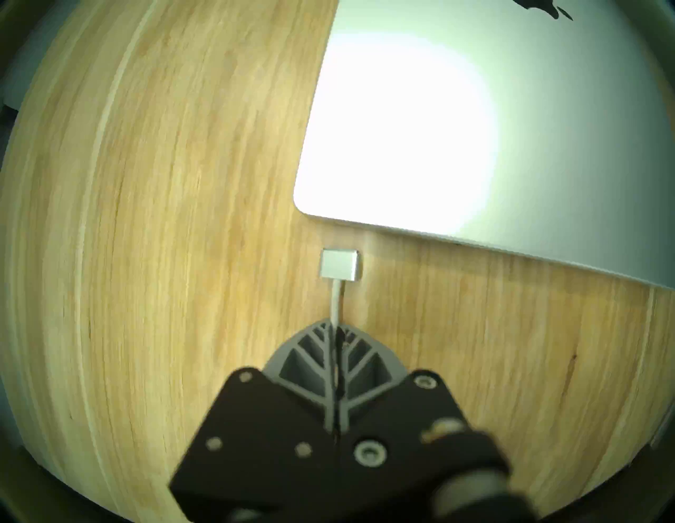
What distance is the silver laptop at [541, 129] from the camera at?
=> 3.8 in
